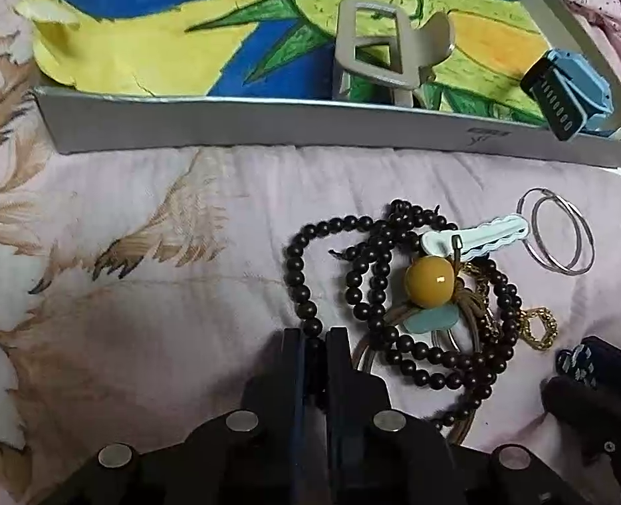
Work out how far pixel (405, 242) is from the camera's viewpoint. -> roughly 152mm
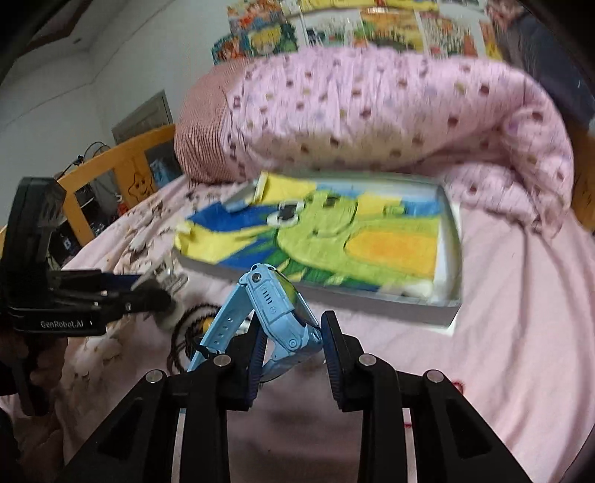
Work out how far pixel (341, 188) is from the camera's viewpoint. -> roughly 382mm
